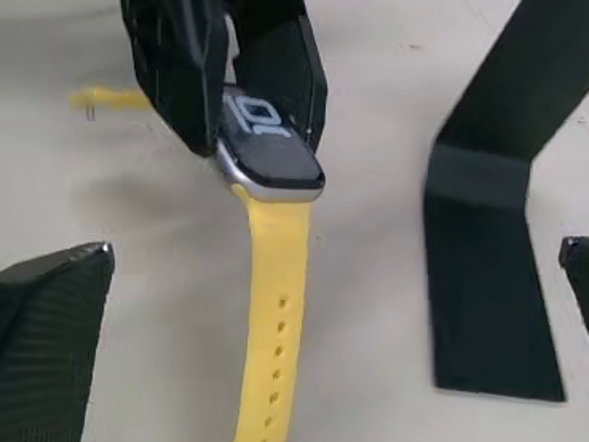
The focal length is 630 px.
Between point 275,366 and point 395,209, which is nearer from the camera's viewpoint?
point 275,366

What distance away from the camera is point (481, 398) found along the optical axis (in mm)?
246

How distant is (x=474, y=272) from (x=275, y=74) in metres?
0.136

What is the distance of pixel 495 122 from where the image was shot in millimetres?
284

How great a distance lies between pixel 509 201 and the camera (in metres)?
0.305

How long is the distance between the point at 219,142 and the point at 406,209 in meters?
0.163

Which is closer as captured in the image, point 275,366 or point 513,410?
point 275,366

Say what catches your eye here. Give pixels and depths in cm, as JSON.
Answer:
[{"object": "watch", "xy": [273, 134], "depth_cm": 16.5}]

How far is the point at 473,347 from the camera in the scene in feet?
0.841

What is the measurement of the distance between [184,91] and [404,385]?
0.152 metres

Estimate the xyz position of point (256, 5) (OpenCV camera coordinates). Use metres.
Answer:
(-0.013, -0.071, 0.201)

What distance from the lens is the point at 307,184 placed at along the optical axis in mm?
158

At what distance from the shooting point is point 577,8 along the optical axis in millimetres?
230

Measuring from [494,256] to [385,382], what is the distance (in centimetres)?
8.4

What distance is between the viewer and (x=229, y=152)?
5.81 inches

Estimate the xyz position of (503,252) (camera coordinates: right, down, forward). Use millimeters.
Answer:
(96, 14, 287)

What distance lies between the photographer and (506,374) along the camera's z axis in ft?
0.827
